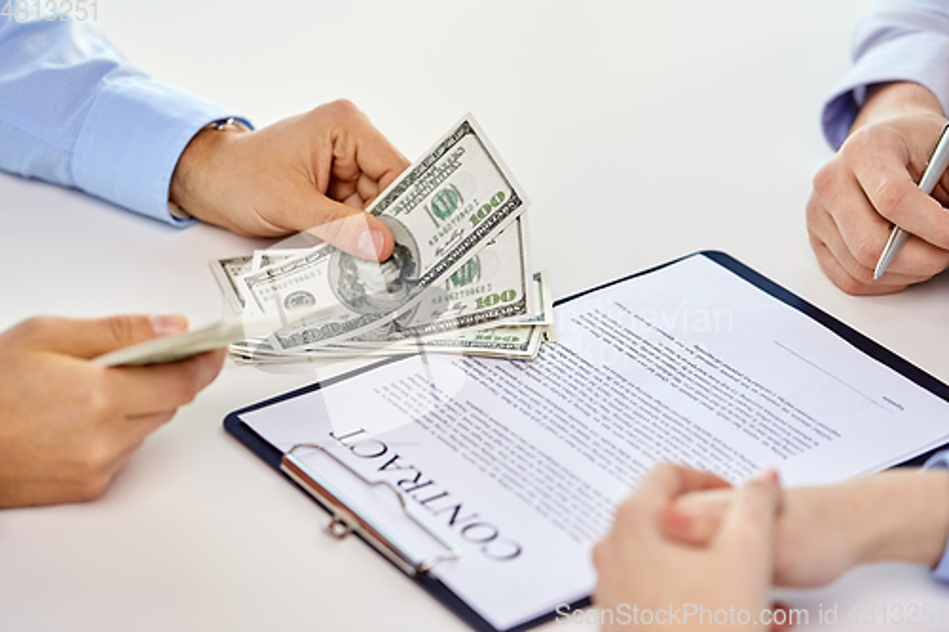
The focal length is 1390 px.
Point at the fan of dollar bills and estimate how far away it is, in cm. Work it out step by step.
Position in the image: (416, 283)
Edge pixels: (230, 348), (526, 234)
Apparent size = sqrt((526 - 230)**2 + (348 - 234)**2) = 317 px
True size ~ 15.6 cm
Distance = focal length * true size / apparent size = 1390 * 15.6 / 317 = 68.4 cm
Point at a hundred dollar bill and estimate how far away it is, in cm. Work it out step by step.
Position in the image: (426, 344)
Edge pixels: (232, 355), (543, 336)
Apparent size = sqrt((543 - 232)**2 + (355 - 336)**2) = 312 px
True size ~ 14.6 cm
Distance = focal length * true size / apparent size = 1390 * 14.6 / 312 = 65.0 cm
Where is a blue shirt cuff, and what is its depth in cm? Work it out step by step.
Position in the image: (139, 143)
Edge pixels: (101, 196), (175, 88)
Apparent size = sqrt((175 - 101)**2 + (196 - 88)**2) = 131 px
True size ~ 7.0 cm
Distance = focal length * true size / apparent size = 1390 * 7.0 / 131 = 74.3 cm
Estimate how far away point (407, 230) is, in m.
0.689
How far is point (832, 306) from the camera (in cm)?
70.5
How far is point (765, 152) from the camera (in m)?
0.827
